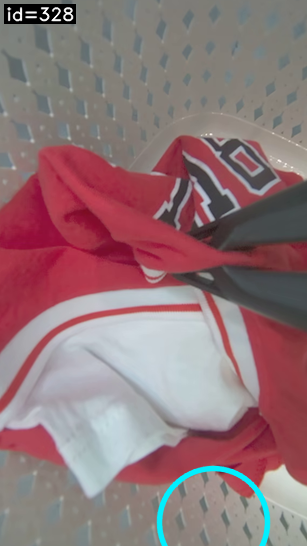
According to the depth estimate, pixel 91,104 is 0.103 m from the camera.
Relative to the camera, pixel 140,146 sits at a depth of 0.146 m.
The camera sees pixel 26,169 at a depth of 0.100 m.
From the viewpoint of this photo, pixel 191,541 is 0.107 m away.
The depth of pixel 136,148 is 0.145 m.
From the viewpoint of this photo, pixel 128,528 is 0.097 m away.
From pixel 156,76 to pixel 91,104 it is 0.036 m.
